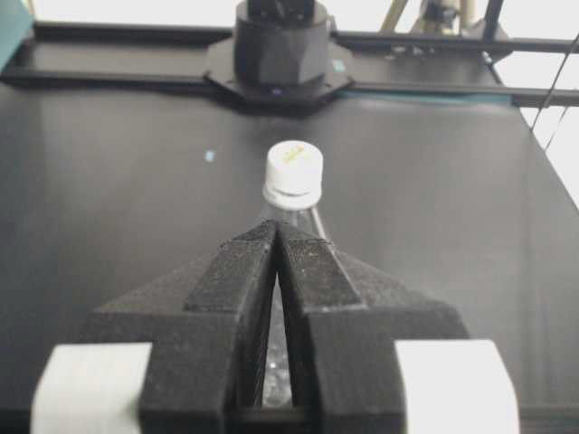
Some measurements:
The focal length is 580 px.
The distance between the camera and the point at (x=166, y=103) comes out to 68.3 cm.
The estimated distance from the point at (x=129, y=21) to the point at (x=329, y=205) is 48.4 cm.
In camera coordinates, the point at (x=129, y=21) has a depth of 83.0 cm.
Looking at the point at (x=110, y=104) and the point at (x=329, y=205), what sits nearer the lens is the point at (x=329, y=205).
